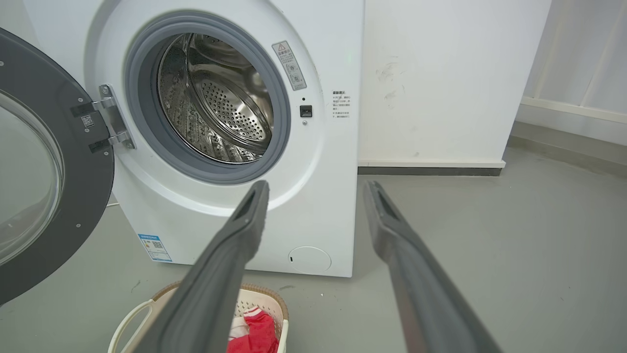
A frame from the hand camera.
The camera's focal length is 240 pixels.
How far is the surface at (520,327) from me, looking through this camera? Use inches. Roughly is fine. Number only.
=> 21
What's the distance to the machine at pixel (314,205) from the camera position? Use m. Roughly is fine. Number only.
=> 0.54
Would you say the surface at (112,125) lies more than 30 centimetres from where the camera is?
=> yes
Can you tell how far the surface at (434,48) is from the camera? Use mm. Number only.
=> 852
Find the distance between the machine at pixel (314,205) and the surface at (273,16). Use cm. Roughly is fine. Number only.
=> 36
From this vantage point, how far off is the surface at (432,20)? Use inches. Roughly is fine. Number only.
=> 32
